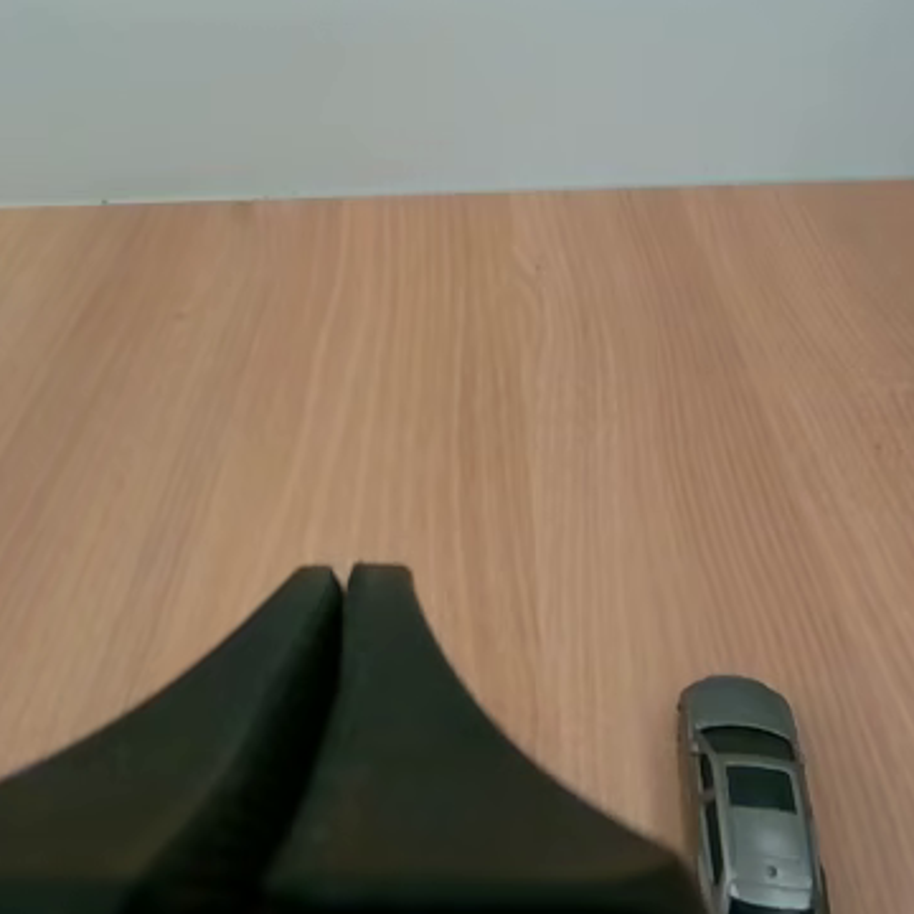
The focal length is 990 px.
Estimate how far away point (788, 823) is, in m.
0.198
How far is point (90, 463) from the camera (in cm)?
32.9
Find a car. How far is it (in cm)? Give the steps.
Pixel: (762, 874)
Endpoints: (696, 818), (808, 799)
Apparent size = sqrt((808 - 696)^2 + (818 - 799)^2) = 114 px
Actual size ≈ 2.4 cm
Depth = focal length * actual size / apparent size = 990 * 2.4 / 114 = 20.8 cm
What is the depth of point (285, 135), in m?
0.471
